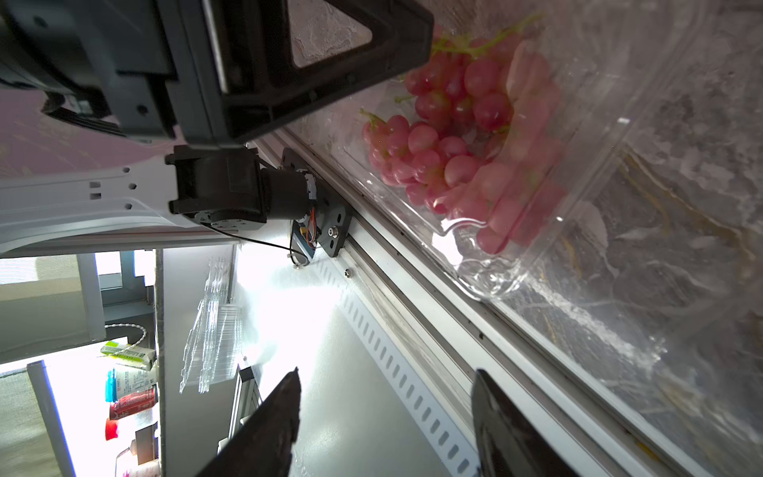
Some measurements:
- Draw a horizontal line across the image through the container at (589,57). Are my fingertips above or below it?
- Below.
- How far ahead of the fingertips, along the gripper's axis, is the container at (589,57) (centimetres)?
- 11 cm.
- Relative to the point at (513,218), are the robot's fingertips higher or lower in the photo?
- Lower.
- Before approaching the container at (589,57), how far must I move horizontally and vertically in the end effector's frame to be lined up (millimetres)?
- Right: 114 mm, up: 104 mm.
